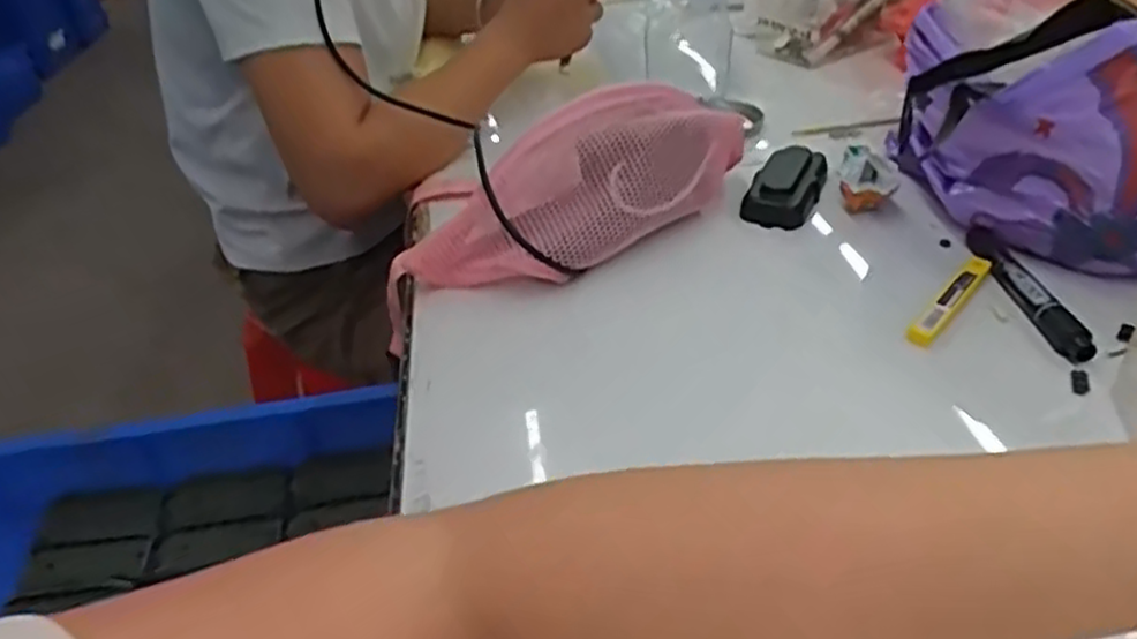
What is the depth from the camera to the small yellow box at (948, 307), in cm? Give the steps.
Edges: (986, 260), (912, 344)
Physical size across the line of sight: about 7.4 cm
Size in pixels = sqrt((986 - 912)^2 + (344 - 260)^2) = 112 px
Focal length: about 830 px
Distance from the camera = focal length * physical size / size in pixels = 830 * 7.4 / 112 = 54.8 cm
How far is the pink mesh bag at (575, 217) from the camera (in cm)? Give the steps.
Edges: (388, 312), (744, 120)
Physical size across the line of sight: about 29.7 cm
Size in pixels = sqrt((744 - 388)^2 + (312 - 120)^2) = 404 px
Distance from the camera = focal length * physical size / size in pixels = 830 * 29.7 / 404 = 61.0 cm
